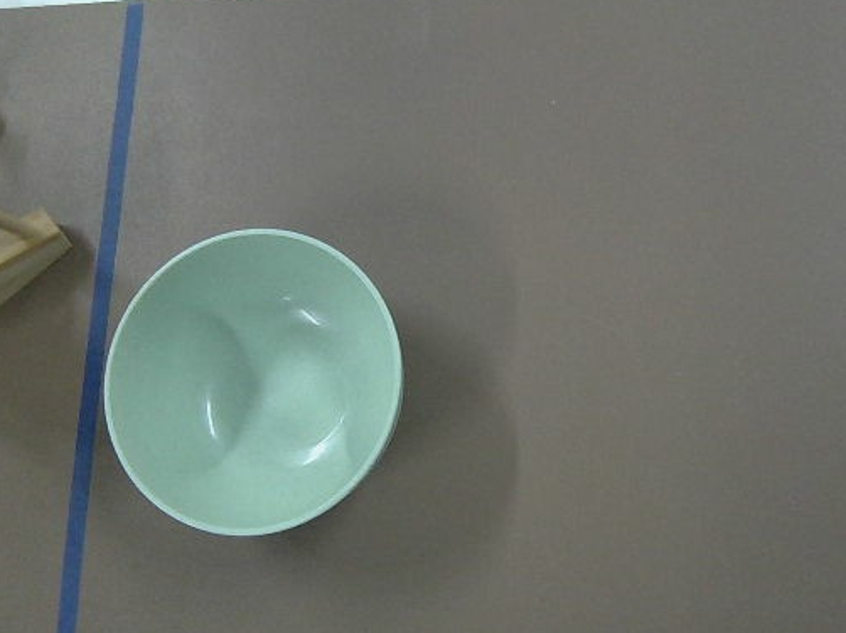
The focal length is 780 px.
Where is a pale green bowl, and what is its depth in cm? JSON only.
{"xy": [253, 372], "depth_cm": 39.3}
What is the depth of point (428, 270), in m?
0.398
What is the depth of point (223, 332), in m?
0.387
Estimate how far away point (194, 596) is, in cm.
38.5
